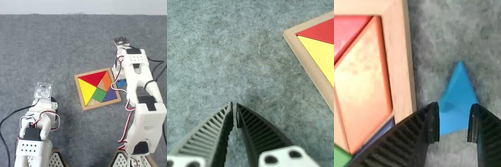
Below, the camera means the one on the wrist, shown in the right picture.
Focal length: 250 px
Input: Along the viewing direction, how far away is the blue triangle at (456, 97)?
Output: around 13.2cm
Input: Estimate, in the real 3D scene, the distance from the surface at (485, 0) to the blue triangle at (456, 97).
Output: around 5.1cm
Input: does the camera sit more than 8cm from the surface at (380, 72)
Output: yes
